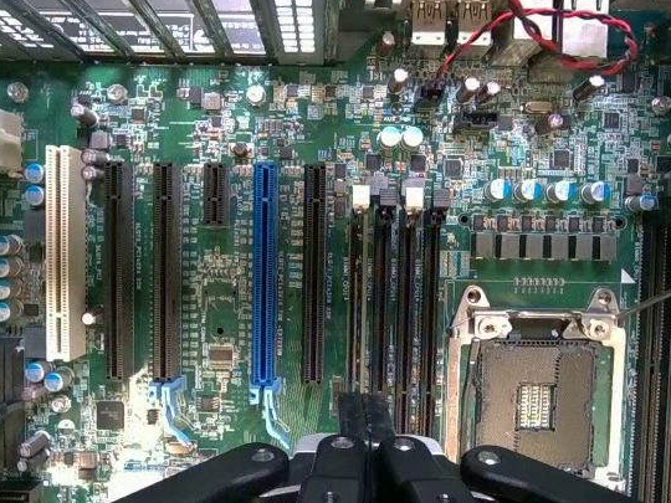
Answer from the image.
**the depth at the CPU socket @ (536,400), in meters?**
0.208 meters.

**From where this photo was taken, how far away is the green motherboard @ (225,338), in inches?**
8.1 inches.

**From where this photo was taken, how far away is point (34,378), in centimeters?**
19.3 centimeters.

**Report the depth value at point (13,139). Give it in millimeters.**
189 millimeters.

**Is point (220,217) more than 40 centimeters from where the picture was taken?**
No.

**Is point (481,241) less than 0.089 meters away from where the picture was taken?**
No.

